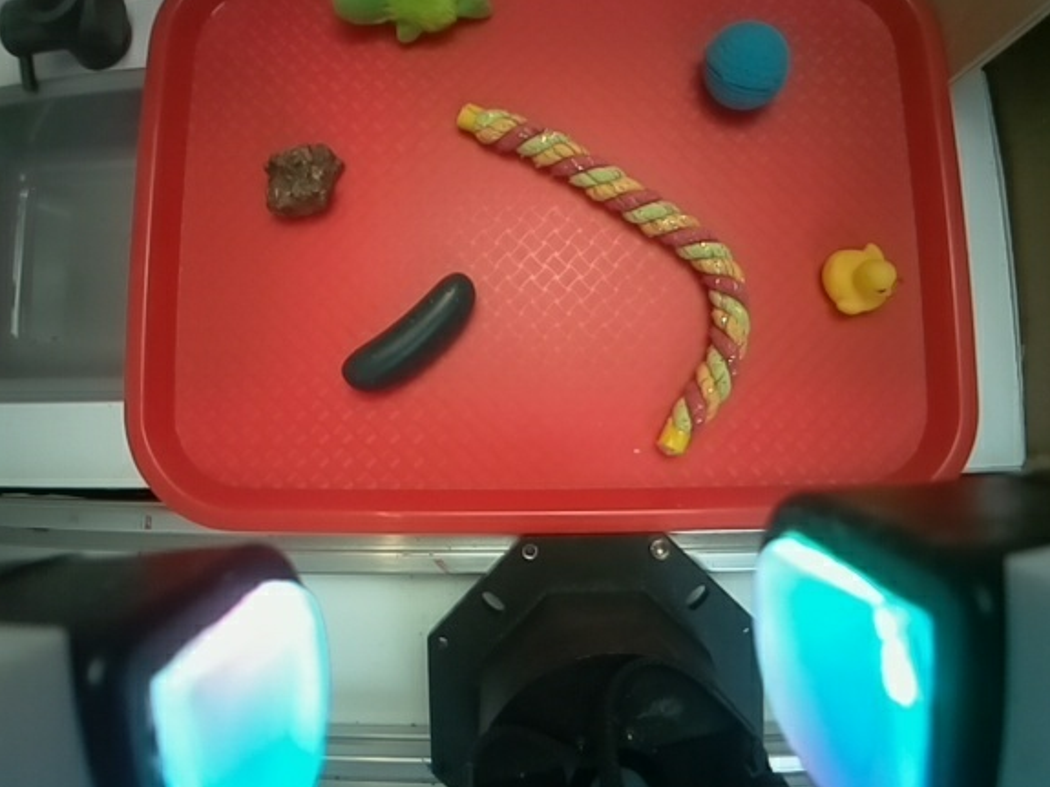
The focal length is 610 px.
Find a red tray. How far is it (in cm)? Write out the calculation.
Position in the image: (539, 472)
Opposite edges: (134, 231), (963, 231)
Size in pixels = 963 - 134 = 829 px
True size ≈ 40.4 cm
Distance = focal length × true size / size in pixels = 610 × 40.4 / 829 = 29.7 cm
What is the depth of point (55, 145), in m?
0.30
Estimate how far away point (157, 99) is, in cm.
28.3
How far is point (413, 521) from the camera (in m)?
0.27
